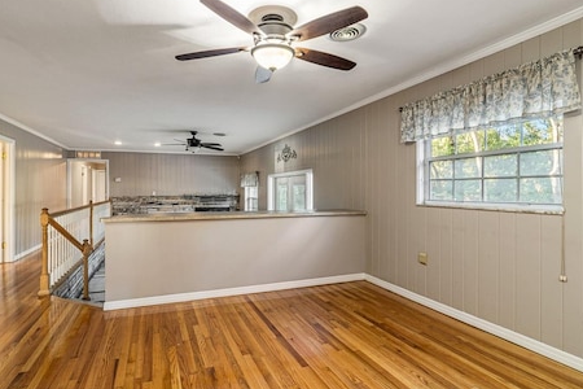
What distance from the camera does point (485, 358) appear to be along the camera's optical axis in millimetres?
2425

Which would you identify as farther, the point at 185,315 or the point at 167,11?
the point at 185,315

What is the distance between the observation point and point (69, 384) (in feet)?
6.43

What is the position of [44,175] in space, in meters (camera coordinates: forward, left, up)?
(6.52, 5.19, 0.39)

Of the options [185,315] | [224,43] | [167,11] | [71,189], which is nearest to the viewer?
[167,11]

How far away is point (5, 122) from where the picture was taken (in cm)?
491

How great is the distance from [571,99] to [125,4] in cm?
302

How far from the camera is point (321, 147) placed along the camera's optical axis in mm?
5448

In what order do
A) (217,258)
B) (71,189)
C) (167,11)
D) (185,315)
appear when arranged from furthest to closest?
1. (71,189)
2. (217,258)
3. (185,315)
4. (167,11)

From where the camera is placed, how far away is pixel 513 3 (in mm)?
2165

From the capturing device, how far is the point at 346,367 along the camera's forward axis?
2266 millimetres

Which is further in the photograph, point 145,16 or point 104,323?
point 104,323

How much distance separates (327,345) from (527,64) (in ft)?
8.74

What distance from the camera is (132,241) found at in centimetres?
336

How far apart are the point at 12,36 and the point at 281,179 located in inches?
207

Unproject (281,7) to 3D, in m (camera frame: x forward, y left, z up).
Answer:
(2.04, 0.07, 1.18)

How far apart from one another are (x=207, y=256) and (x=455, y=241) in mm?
2603

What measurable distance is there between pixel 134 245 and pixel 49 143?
17.4 feet

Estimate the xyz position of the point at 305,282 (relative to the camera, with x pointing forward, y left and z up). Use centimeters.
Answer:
(416, -16, -112)

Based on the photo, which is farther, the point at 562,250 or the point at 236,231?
the point at 236,231

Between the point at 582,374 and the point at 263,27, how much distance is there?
3.10 meters

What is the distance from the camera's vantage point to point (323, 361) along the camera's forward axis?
2.34 meters

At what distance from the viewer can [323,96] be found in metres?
4.16
